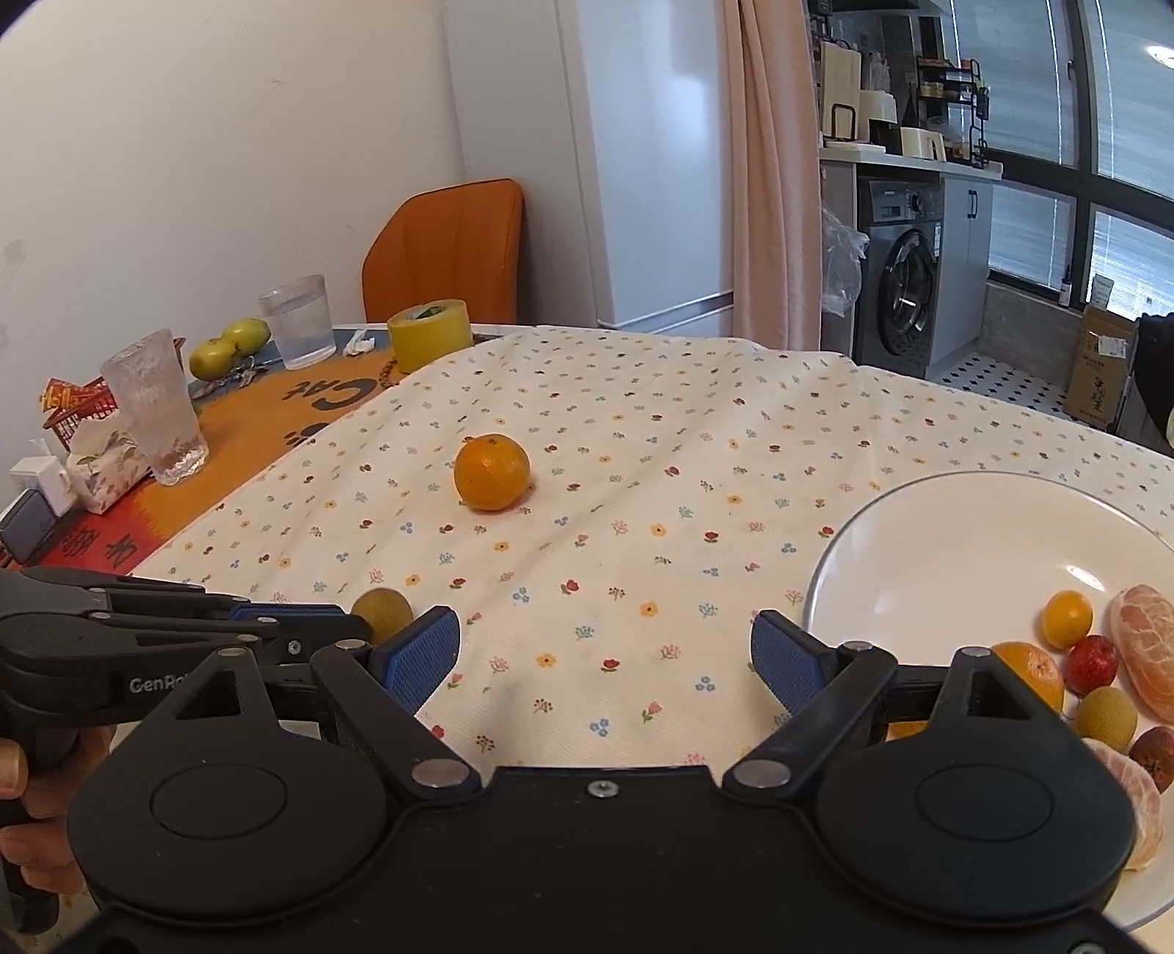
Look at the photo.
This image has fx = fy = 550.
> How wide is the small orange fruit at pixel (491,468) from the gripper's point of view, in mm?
approximately 41 millimetres
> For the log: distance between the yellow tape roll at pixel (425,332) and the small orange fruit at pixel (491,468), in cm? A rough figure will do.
approximately 25 centimetres
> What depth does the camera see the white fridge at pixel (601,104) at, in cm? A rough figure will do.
approximately 76 centimetres
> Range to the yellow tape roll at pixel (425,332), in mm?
approximately 468 millimetres
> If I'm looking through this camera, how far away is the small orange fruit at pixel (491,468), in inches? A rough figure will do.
approximately 11 inches
